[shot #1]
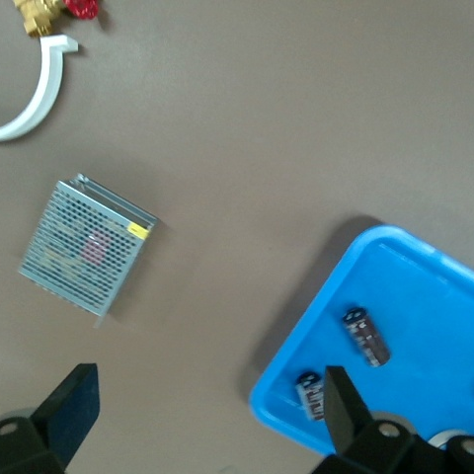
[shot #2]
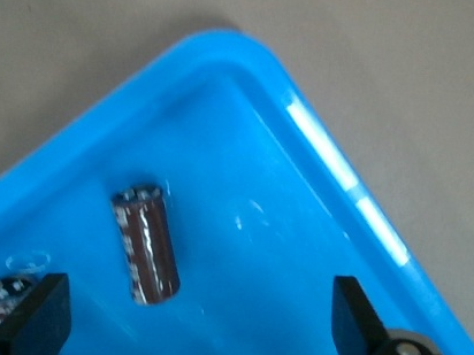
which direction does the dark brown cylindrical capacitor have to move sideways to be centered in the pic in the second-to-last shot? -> left
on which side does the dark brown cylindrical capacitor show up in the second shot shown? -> left
